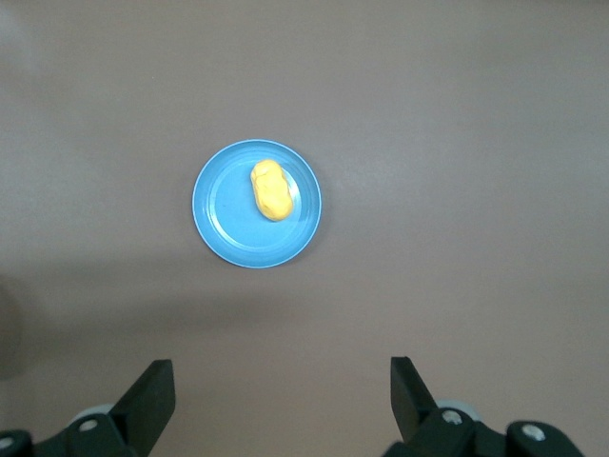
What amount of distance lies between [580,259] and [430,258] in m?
0.26

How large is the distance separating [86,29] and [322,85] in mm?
373

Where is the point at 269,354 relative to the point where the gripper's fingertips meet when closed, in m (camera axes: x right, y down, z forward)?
(-0.050, 0.145, 0.440)

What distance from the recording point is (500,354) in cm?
62.1

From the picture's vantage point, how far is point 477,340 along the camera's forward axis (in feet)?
2.03

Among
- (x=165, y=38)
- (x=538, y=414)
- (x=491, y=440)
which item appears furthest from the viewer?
(x=538, y=414)

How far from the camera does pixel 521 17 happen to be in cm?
58.6

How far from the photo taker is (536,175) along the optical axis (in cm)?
60.4

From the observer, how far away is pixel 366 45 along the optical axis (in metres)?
0.58

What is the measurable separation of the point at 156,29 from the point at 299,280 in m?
0.45

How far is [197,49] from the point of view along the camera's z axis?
1.867ft

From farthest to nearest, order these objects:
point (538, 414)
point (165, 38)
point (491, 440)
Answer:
point (538, 414)
point (165, 38)
point (491, 440)

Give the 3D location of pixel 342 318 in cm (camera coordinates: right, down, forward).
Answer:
(5.8, 14.5, 60.5)

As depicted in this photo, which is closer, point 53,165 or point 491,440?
point 491,440

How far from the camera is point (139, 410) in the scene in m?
0.12

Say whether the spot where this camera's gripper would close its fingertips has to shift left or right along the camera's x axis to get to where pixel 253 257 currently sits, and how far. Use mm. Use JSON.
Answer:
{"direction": "left", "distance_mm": 72}

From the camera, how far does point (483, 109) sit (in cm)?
59.3

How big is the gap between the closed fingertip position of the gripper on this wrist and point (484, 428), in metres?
0.09

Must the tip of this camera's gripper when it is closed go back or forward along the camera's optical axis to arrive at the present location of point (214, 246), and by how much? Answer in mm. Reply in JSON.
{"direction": "forward", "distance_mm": 407}

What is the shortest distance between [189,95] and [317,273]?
346 mm

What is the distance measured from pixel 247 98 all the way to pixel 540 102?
0.47 m

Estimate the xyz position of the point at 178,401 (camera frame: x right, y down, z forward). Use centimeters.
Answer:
(-21.1, 28.2, 60.2)

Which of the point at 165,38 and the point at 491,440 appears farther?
the point at 165,38

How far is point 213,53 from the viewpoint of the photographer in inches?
22.47

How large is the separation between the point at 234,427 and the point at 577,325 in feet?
1.99

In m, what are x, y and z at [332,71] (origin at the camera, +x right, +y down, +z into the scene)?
(0.041, -0.250, 0.580)
